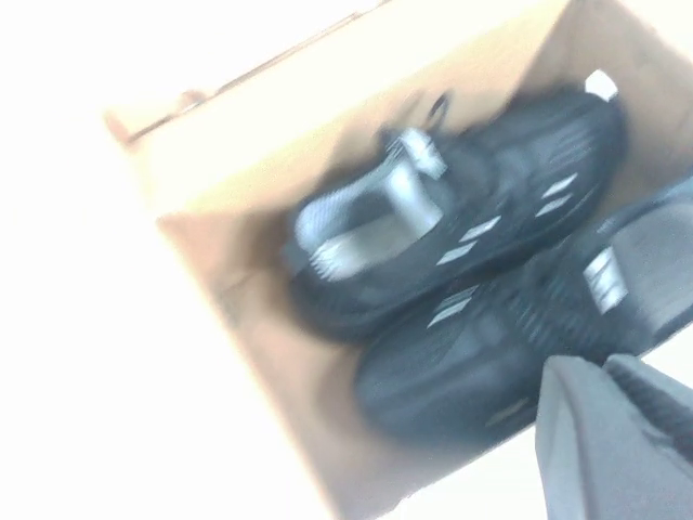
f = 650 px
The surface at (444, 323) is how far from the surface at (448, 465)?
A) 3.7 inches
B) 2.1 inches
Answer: A
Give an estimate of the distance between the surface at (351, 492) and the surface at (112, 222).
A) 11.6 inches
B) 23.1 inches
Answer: A
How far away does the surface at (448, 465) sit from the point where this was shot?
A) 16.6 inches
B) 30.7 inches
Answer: A
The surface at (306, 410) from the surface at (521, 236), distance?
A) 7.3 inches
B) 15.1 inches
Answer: A
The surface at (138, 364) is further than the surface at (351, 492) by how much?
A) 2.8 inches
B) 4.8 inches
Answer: A
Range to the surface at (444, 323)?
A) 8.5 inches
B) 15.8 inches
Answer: B
